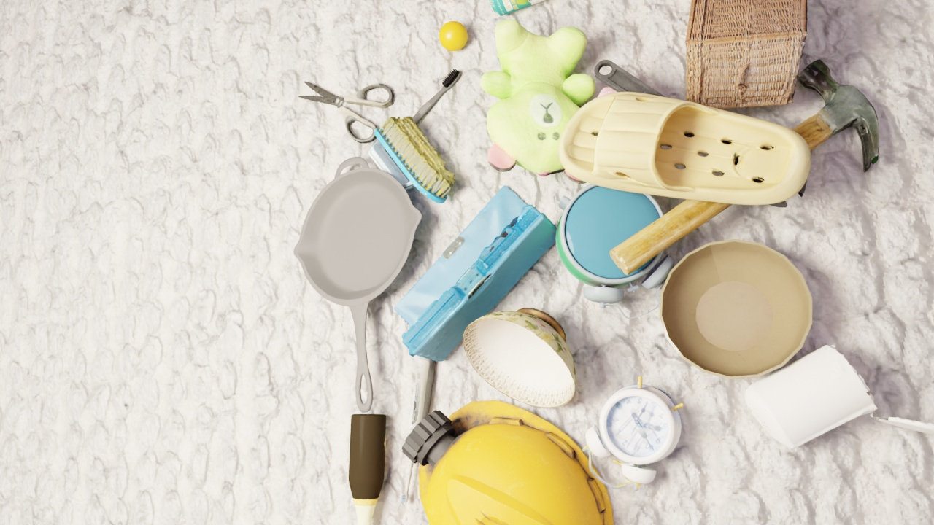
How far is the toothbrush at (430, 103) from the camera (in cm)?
95.0
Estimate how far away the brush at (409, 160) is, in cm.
91.3
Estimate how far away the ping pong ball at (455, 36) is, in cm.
93.7
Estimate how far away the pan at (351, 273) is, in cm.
91.3
